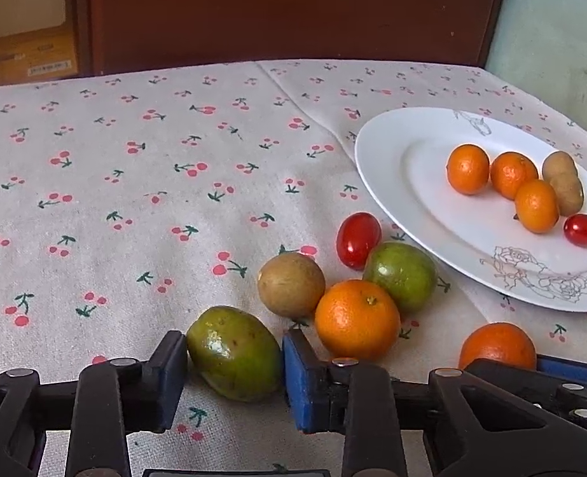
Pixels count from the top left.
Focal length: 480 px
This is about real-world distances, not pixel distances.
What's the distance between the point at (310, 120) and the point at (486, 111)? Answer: 19.3 centimeters
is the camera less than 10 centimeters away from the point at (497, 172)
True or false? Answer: False
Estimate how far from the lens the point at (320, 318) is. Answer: 17.5 centimeters
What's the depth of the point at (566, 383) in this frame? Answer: 12.4 centimeters
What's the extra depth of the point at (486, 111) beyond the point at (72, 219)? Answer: 19.4 centimeters
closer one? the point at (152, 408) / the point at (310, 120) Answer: The point at (152, 408)
